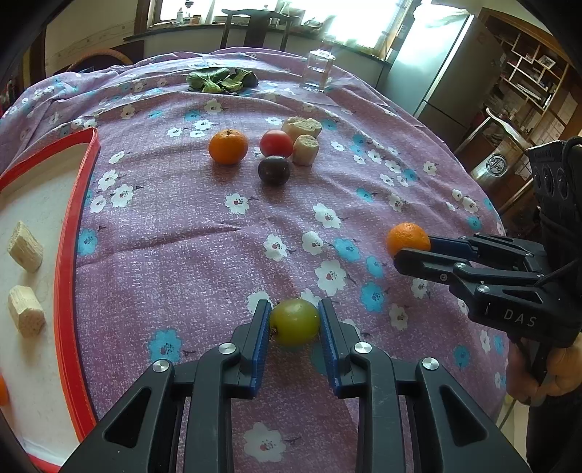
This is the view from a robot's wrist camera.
Tell me the distance from the viewpoint to the green fruit @ (295, 322). In inches, please.
4.2in
Less than 10in from the camera: is that where the floral tablecloth @ (204, 233) is? Answer yes or no.
yes
Depth estimate for pixel (443, 278), please. In inches, please.
4.6in
Of the two, pixel (315, 136) and pixel (158, 213), which one is farther back?
pixel (315, 136)
In this picture, how far from the camera is pixel (274, 145) in inches?
7.6in
Check whether the distance from the camera to pixel (191, 125) exceeds 15in. Answer yes or no.
no
Is pixel (469, 151) further away from the camera than pixel (231, 153)? Answer yes or no.
yes
